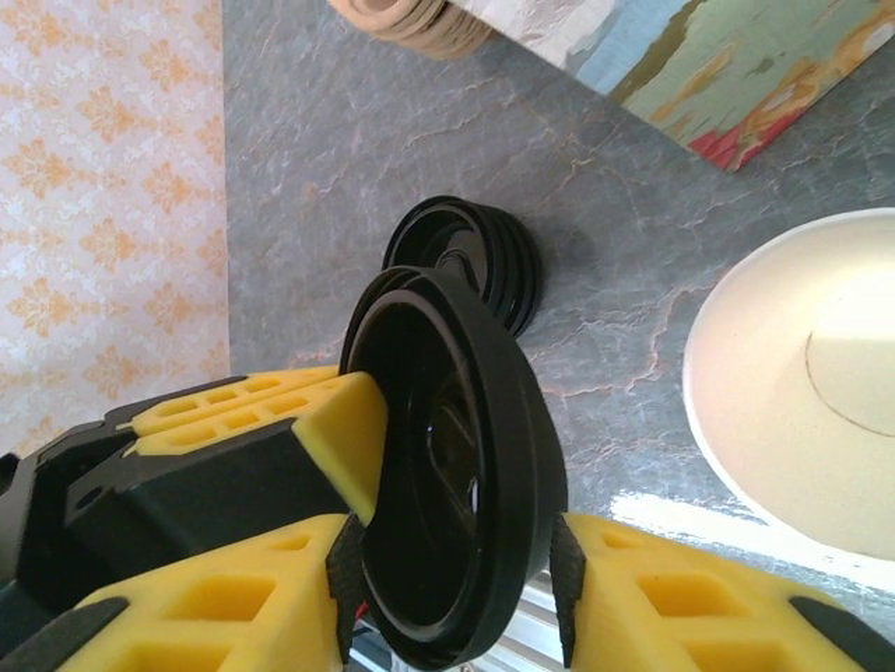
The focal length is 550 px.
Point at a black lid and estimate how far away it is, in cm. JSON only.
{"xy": [477, 244], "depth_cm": 30.2}
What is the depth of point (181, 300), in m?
0.658
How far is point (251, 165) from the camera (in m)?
0.567
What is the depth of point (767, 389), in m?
0.188
